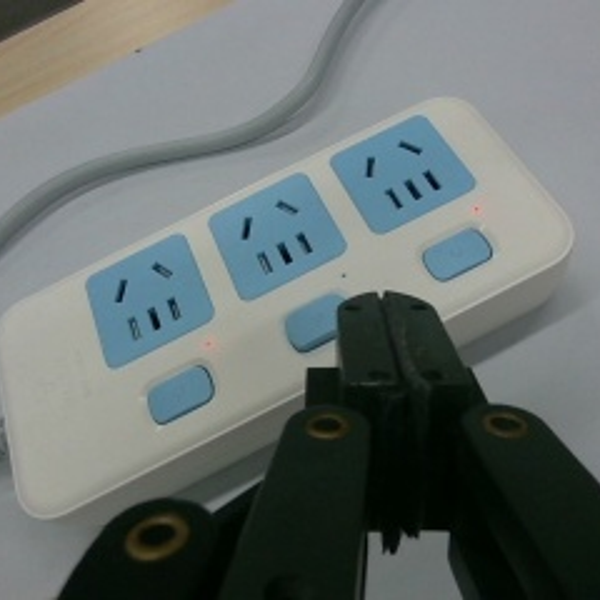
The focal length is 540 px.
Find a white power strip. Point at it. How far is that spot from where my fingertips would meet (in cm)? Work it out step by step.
Where the fingertips would meet: pixel (383, 336), depth ≈ 11.4 cm
White power strip: pixel (283, 301), depth ≈ 15.1 cm
Forward = object depth - fingertip depth = 15.1 - 11.4 = 3.7 cm
Right of the fingertips ≈ -2.5 cm
Down from the fingertips ≈ -0.7 cm
Distance = sqrt(forward^2 + right^2 + down^2) = sqrt(3.7^2 + (-2.5)^2 + (-0.7)^2) = 4.5 cm
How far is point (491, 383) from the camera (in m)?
0.161
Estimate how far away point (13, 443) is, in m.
0.147
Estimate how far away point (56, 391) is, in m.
0.151
